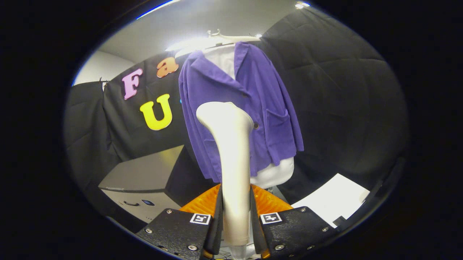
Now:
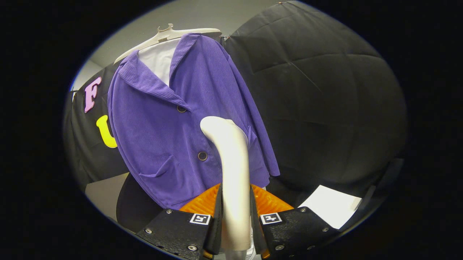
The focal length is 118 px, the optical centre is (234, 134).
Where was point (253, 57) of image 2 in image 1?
[284, 57]
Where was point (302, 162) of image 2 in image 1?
[324, 150]
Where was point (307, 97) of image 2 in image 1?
[329, 94]
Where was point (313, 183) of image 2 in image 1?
[331, 170]
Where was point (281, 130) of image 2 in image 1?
[308, 120]
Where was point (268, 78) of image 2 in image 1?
[298, 76]
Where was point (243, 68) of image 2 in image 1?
[276, 66]
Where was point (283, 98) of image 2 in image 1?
[310, 93]
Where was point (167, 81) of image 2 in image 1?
[233, 76]
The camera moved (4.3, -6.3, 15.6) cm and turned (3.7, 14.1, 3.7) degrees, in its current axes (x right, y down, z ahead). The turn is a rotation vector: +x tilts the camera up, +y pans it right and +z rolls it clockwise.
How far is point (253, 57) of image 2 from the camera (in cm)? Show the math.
In image 1: (284, 57)
Lens distortion: too large to triangulate
Depth ≈ 70.0 cm
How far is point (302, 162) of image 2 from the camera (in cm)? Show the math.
In image 1: (324, 150)
Lens distortion: too large to triangulate
Depth ≈ 66.4 cm
